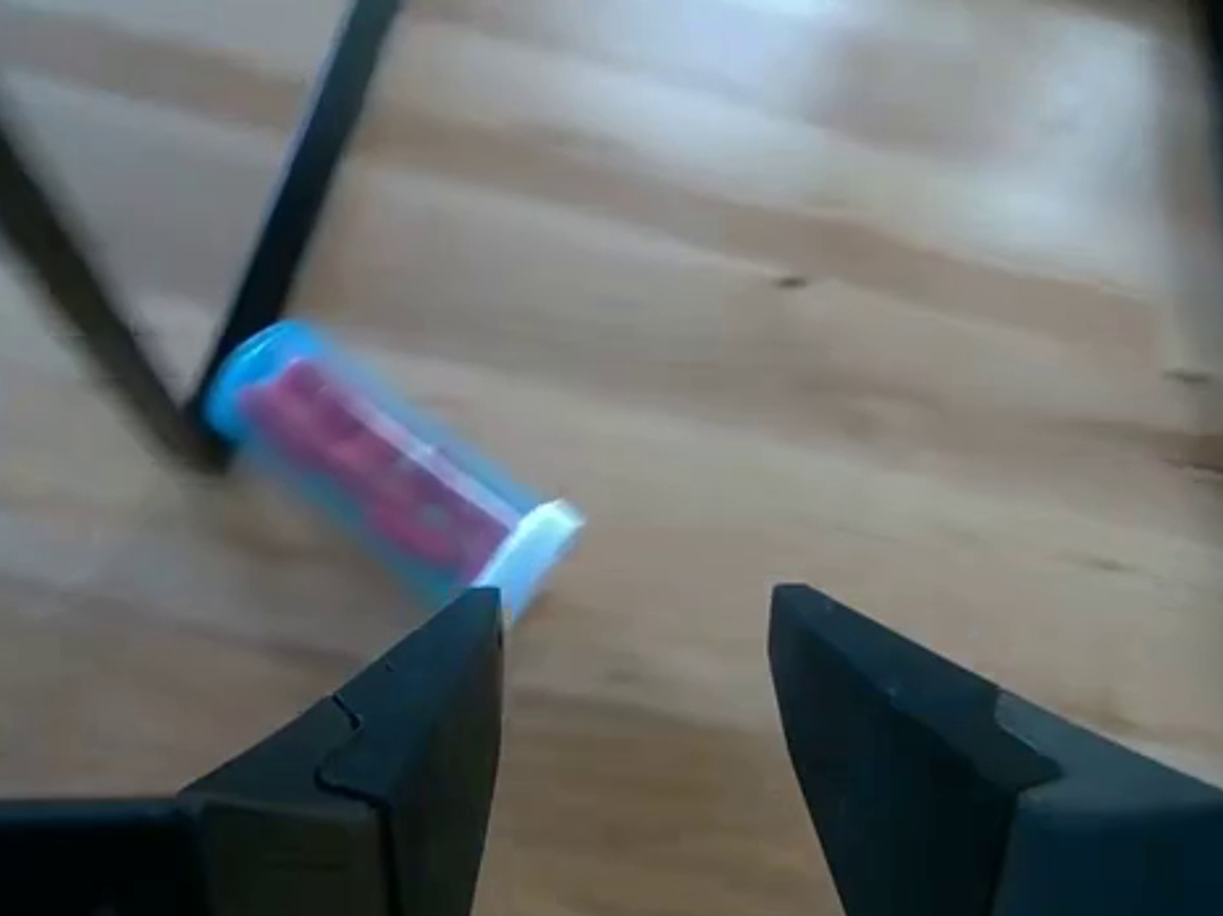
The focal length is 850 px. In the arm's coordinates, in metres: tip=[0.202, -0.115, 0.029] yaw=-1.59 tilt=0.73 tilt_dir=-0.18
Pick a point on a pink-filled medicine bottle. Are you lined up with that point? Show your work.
Pink-filled medicine bottle: pixel (384, 492)
Spot straight below the gripper: (593, 667)
Gap right in the picture ≈ -0.037 m
Gap up in the picture ≈ 0.023 m
Picture right, in the arm's axes = (cos(yaw), sin(yaw)) = (cos(-1.59), sin(-1.59)) = (-0.019, -1.000)
Picture up, in the arm's axes = (-sin(yaw), cos(yaw)) = (1.000, -0.019)
Move = gap right × picture right + gap up × picture up = -0.037 × (-0.019, -1.000) + 0.023 × (1.000, -0.019) = (0.024, 0.037) m
Goal = tip + move = (0.202, -0.115) + (0.024, 0.037) = (0.226, -0.078) m
Distance to move = √(0.024² + 0.037²) = 0.044 m
Lined up (within 0.02 m)? 0.044 ≥ 0.02, so no
